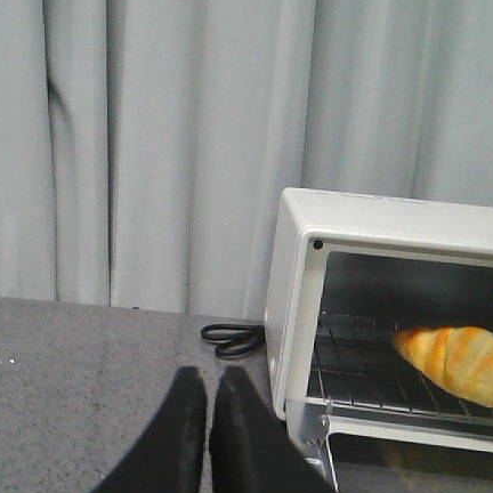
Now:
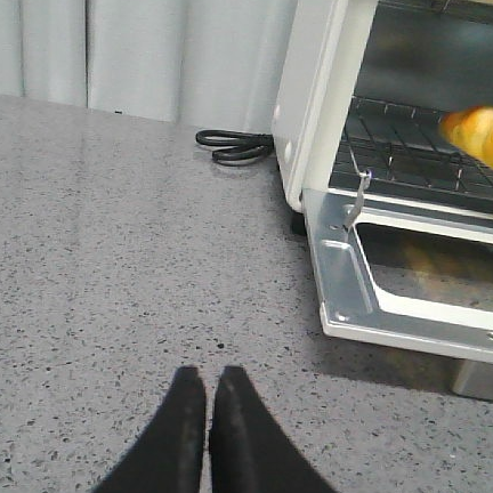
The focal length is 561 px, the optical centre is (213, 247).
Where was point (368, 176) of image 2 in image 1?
[331, 401]
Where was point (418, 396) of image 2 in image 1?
out of view
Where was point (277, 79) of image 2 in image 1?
[267, 276]
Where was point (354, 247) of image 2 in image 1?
[326, 461]
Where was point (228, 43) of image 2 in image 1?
[225, 249]
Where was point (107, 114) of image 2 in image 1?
[127, 311]
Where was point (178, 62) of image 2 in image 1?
[184, 265]
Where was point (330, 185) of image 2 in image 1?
[308, 394]
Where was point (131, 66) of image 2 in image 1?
[146, 271]
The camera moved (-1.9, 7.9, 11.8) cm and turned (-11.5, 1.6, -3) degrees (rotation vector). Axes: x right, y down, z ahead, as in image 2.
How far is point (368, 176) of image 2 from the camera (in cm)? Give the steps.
Match in image 1: (331, 401)
Lens distortion: small
With the camera's turn undone = (331, 401) rotated by (11.5, -1.6, 3) degrees = (306, 290)
Disparity in y = 290 - 176 = 114 px
Pixels from centre = 290 - 247 = 43 px
Depth = (focal length * move down - pixels from centre * move ahead) / disparity = (561 * 7.9 - 43 * 11.8) / 114 = (4431.9 - 507.4) / 114 = 3924.5 / 114 = 34.4 cm
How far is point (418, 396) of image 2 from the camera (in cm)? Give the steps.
Match in image 1: out of view, so can't triangulate
Estimated depth: about 28.7 cm
